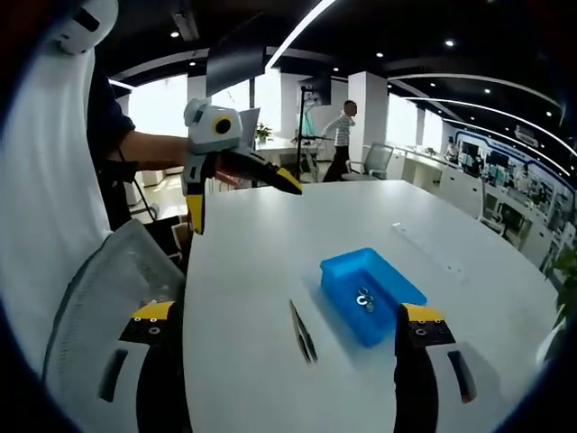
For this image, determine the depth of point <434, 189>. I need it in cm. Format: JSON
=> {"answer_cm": 269.4}
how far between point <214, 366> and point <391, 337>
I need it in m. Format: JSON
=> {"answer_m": 0.265}
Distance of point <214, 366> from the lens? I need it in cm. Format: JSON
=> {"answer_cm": 18.6}
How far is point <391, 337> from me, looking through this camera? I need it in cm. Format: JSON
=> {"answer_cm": 22.6}
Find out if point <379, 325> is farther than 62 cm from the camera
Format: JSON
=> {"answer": false}
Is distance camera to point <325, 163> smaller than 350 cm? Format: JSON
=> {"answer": false}
